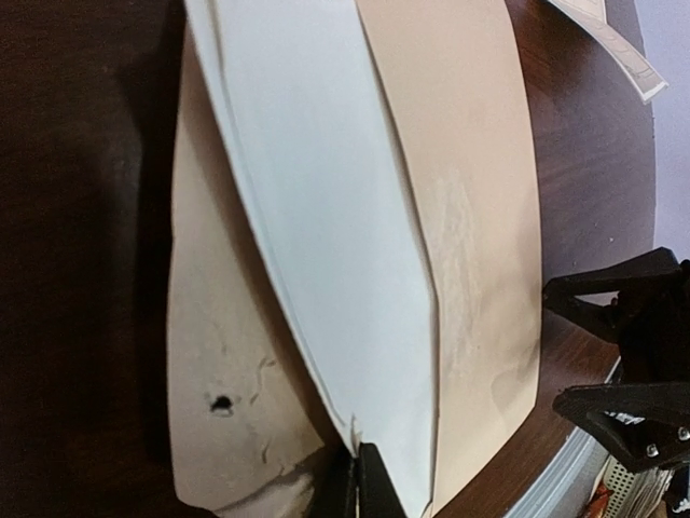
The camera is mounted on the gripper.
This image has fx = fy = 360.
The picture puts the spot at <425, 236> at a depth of 10 centimetres.
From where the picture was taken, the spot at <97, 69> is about 5 centimetres away.
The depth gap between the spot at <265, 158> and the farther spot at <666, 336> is 7 centimetres.
